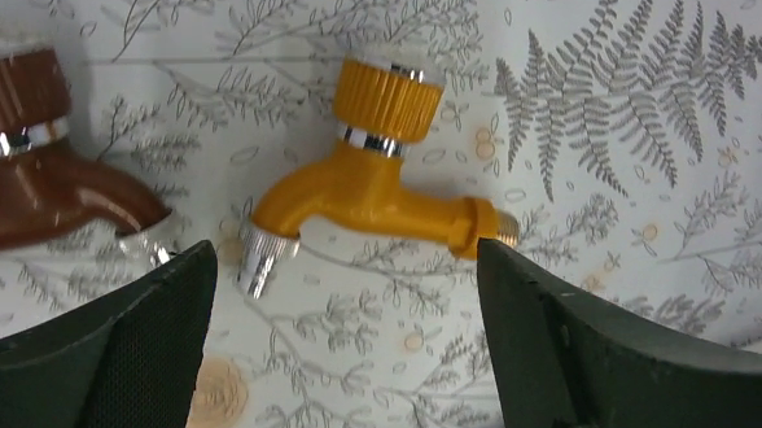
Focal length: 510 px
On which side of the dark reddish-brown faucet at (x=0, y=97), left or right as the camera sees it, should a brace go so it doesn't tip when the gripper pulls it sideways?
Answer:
right
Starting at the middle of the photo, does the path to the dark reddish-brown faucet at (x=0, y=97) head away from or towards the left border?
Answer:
towards
